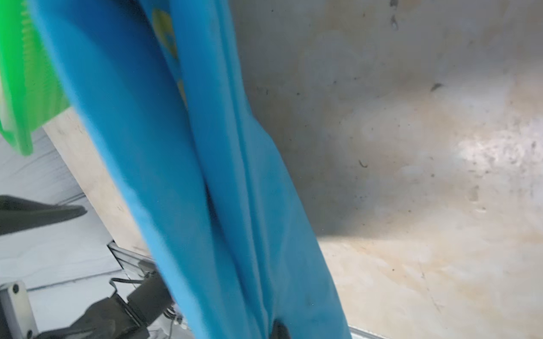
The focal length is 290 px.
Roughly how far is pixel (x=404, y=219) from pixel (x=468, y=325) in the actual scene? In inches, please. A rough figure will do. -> Around 3 inches.
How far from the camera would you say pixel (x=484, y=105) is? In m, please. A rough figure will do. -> Around 0.11 metres.
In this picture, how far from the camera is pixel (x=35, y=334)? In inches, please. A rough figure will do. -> Around 10 inches.
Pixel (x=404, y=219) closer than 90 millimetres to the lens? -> No.
